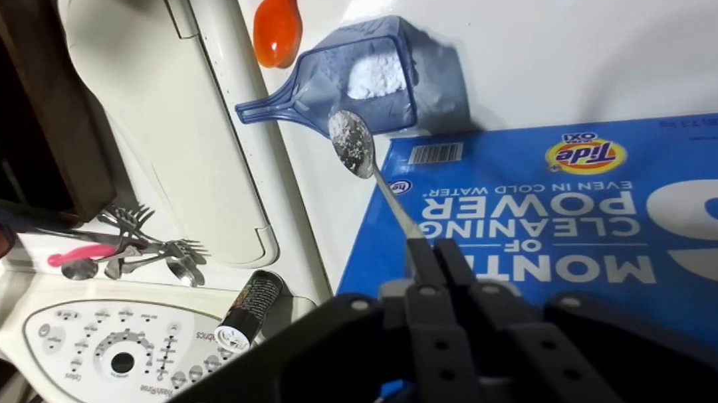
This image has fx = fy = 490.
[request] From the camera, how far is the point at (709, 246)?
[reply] about 0.245 metres
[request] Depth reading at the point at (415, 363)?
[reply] about 0.092 metres
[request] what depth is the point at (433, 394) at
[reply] about 0.082 metres
